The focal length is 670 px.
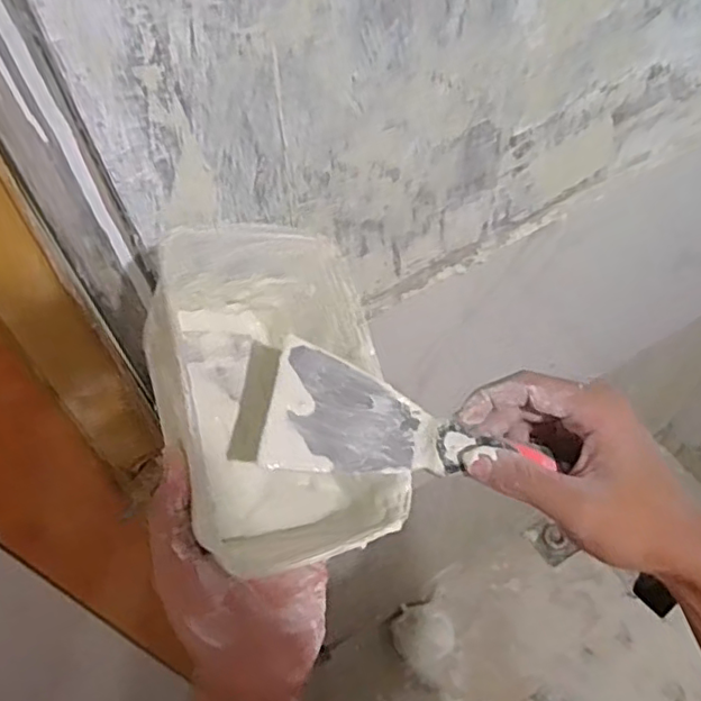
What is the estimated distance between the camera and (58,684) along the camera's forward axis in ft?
4.598

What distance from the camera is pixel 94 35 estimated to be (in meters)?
0.300

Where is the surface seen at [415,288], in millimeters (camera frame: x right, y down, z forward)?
(57, -55, 585)

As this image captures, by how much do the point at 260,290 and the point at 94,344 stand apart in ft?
0.348

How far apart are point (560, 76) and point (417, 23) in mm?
155

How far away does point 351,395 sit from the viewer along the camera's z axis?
1.192 feet

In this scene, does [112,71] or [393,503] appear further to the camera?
[393,503]

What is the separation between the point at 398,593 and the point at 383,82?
4.148ft

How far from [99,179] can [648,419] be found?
53.79 inches

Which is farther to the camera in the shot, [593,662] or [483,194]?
[593,662]

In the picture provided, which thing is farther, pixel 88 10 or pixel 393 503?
pixel 393 503

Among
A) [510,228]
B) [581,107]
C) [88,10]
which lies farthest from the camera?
[510,228]

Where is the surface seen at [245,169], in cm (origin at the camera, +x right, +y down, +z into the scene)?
(-6.3, -10.8, 39.8)

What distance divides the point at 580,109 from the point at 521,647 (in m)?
1.254

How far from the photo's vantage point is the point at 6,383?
0.403 metres

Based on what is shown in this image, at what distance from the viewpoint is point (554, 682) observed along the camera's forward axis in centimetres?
141.1

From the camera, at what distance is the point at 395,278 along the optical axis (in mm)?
564

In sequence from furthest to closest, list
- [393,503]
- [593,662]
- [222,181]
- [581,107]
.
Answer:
[593,662]
[581,107]
[222,181]
[393,503]

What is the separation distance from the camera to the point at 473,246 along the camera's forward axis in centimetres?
59.2

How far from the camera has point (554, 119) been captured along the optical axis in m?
0.525

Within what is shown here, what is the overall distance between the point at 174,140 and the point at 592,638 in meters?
1.397

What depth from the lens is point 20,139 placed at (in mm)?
327

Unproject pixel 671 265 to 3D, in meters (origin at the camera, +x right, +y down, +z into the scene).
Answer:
(0.414, -0.109, 0.861)
